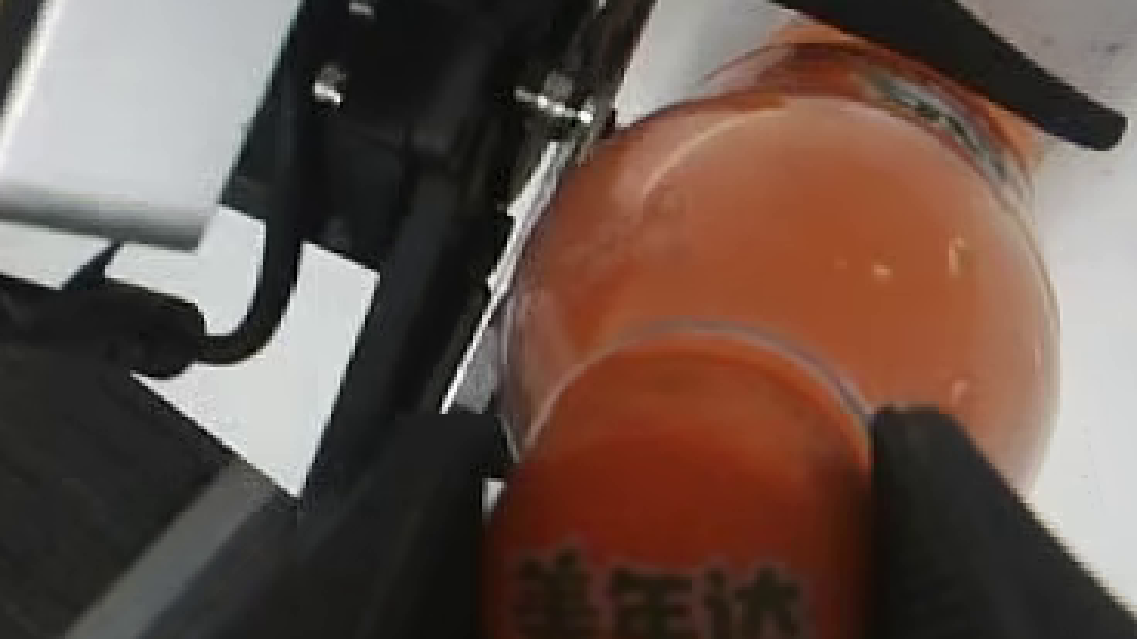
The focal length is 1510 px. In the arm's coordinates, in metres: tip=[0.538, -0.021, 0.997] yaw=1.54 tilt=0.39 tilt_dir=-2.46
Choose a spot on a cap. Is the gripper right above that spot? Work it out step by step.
Cap: pixel (678, 594)
Spot straight below the gripper: (685, 526)
Gap right in the picture ≈ 0.004 m
Gap up in the picture ≈ 0.001 m
Picture right, in the arm's axes = (cos(yaw), sin(yaw)) = (cos(1.54), sin(1.54)) = (0.031, 1.000)
Picture up, in the arm's axes = (-sin(yaw), cos(yaw)) = (-1.000, 0.031)
Move = gap right × picture right + gap up × picture up = 0.004 × (0.031, 1.000) + 0.001 × (-1.000, 0.031) = (-0.001, 0.004) m
Goal = tip + move = (0.538, -0.021) + (-0.001, 0.004) = (0.537, -0.017) m
Distance to move = √((-0.001)² + 0.004²) = 0.004 m
Lined up (within 0.02 m)? 0.004 < 0.02, so yes
